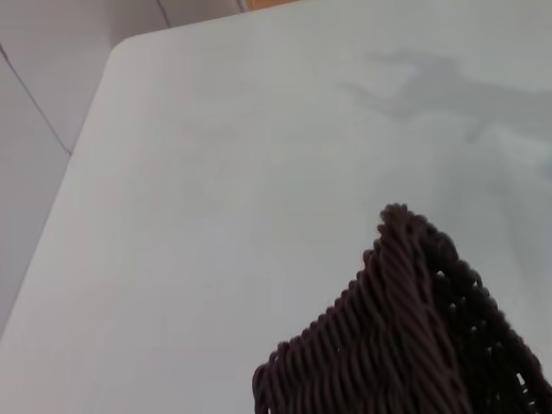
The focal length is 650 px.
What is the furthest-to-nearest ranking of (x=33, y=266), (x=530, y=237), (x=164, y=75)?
1. (x=164, y=75)
2. (x=33, y=266)
3. (x=530, y=237)

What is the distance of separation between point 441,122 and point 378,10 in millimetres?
205

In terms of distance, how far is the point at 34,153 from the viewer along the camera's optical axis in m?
0.61

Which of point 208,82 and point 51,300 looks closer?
point 51,300

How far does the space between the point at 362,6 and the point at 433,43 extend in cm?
11.6

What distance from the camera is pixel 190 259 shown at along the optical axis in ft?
1.74

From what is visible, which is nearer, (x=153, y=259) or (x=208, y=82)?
(x=153, y=259)

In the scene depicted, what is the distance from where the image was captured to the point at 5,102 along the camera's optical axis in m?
0.58

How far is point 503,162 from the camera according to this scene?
1.676 ft

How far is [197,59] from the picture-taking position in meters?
0.74

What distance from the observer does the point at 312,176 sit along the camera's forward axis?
21.92 inches

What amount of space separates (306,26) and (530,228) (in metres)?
0.37

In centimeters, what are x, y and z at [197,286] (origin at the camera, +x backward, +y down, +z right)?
(-50.8, 6.3, -6.2)

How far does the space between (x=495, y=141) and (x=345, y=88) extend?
0.16 metres

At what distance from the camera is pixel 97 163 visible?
65.3 centimetres

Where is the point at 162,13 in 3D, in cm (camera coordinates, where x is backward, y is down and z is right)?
(-108.3, -32.5, -19.1)

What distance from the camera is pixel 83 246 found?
574mm

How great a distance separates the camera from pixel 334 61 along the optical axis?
66.2cm

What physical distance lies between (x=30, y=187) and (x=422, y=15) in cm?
42.6

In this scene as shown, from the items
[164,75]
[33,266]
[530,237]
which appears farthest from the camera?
[164,75]

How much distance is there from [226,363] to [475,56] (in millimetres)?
366

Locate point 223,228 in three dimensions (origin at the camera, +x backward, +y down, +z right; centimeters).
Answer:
(-54.2, 1.8, -4.4)

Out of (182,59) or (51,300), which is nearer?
(51,300)
